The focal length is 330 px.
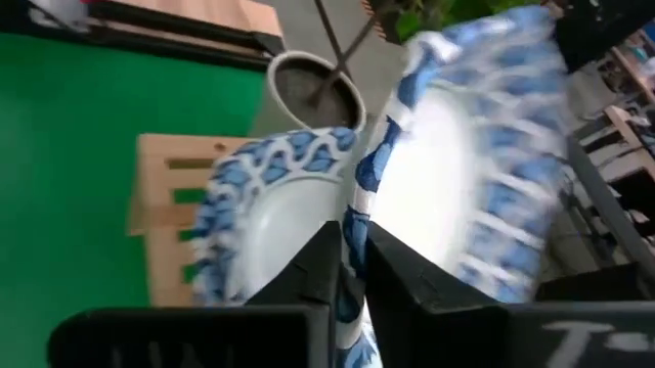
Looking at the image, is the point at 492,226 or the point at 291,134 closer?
the point at 492,226

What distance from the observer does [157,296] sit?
193 mm

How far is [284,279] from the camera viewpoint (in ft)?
0.22

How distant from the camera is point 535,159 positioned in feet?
0.53

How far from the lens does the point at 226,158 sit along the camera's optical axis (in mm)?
198

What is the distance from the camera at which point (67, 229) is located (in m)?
0.33

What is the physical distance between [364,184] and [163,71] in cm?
48.6

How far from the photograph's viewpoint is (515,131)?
0.16 meters

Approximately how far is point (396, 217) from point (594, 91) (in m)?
5.14

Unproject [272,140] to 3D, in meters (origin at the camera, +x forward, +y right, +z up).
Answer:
(0.219, -0.036, 0.030)

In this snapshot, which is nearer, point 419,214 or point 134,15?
point 419,214

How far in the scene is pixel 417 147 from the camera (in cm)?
13.8

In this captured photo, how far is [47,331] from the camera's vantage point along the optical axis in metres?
0.29

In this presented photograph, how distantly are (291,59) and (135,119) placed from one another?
0.21 m

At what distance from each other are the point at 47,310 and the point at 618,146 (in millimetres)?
2783

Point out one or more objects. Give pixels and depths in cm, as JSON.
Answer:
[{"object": "white bowl", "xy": [466, 175], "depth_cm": 16.0}]

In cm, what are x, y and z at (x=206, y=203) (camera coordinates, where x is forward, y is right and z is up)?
(17.9, -6.6, -1.0)

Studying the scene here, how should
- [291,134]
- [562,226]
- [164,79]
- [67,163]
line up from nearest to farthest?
1. [291,134]
2. [67,163]
3. [164,79]
4. [562,226]
